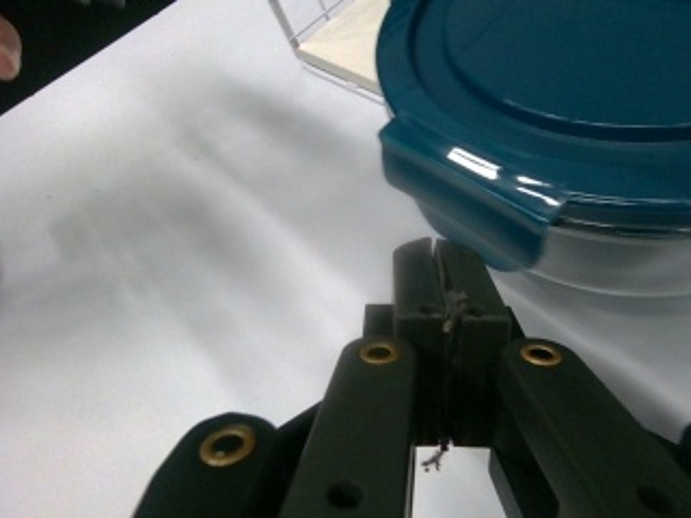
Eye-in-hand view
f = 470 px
**I want to know how far the point at (296, 396) is from the camera. Use inches. Round it.**
7

**quick check: the point at (14, 486) or the point at (413, 33) closer to cam?**
point at (413, 33)

**How far is the point at (296, 396) to the point at (653, 290) (inches)? Round it.**
5

**From the camera, how far is the point at (242, 169) (inches)? Round it.**
10

**How far away from the viewer does the point at (476, 184) sit (inches)? Round it.**
4

**In this picture, how far from the camera is the point at (601, 337) (inches)? Round it.**
6

